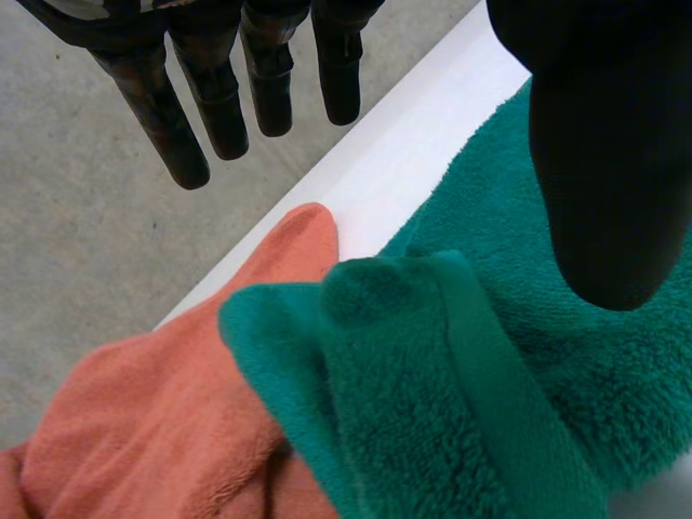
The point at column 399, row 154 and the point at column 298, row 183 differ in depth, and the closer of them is the point at column 399, row 154.
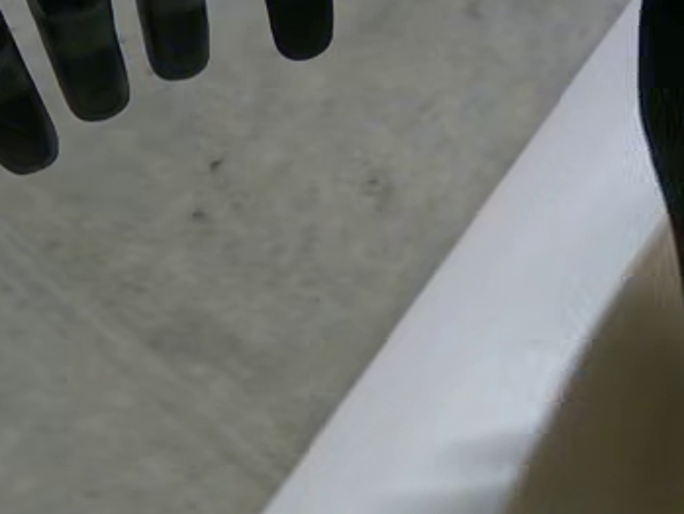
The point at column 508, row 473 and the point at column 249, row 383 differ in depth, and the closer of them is the point at column 508, row 473.
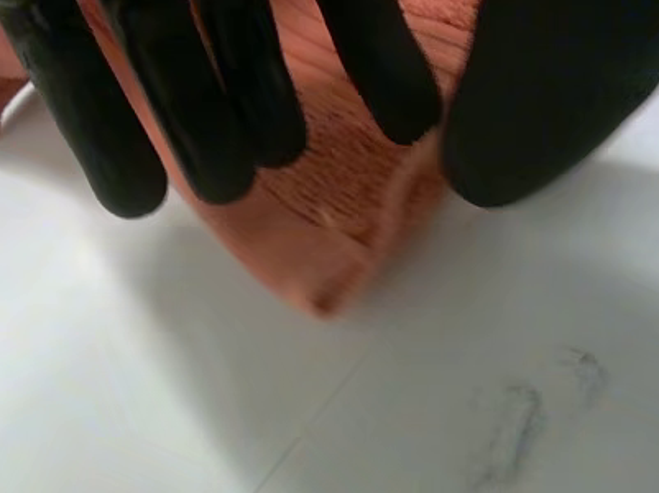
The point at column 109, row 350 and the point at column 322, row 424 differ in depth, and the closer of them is the point at column 322, row 424.
